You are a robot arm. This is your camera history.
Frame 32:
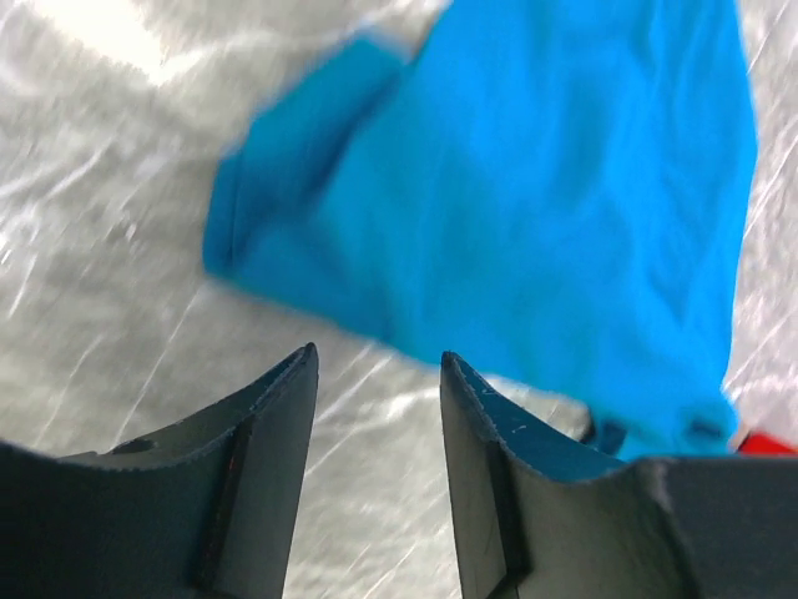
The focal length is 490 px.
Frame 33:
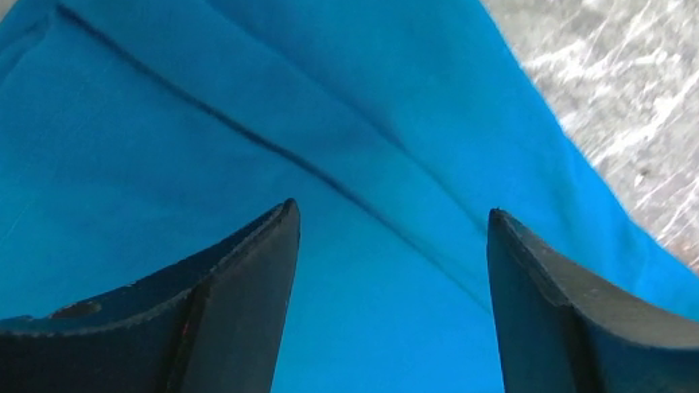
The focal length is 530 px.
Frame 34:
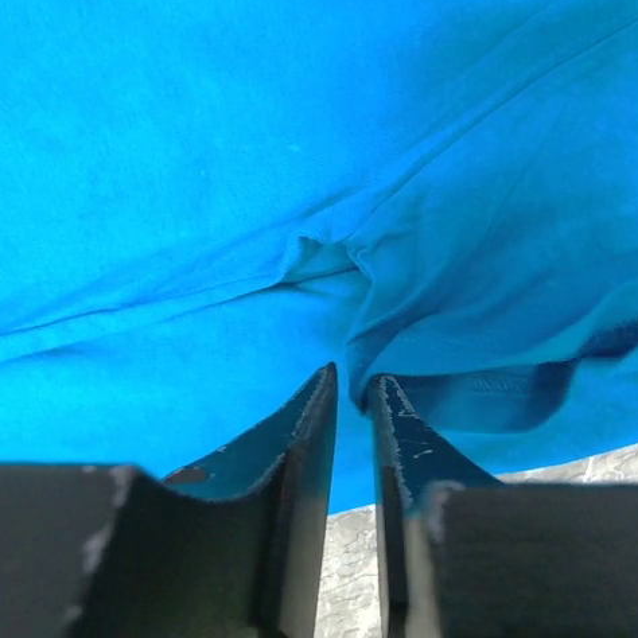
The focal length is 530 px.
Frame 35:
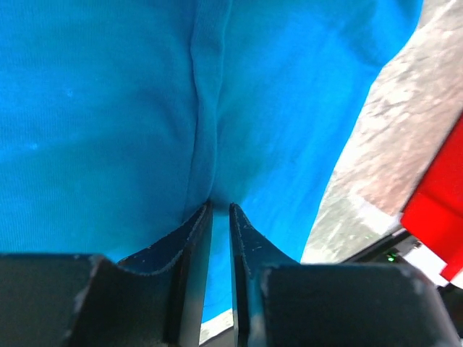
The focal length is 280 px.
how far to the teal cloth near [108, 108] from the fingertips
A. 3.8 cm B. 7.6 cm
B. 7.6 cm
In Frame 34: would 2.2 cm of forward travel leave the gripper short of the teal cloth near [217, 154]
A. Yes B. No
A. Yes
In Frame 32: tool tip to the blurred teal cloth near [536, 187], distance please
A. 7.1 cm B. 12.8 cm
B. 12.8 cm
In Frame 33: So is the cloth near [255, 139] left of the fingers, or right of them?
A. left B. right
A. left
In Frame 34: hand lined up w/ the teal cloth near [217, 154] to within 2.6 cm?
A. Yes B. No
B. No
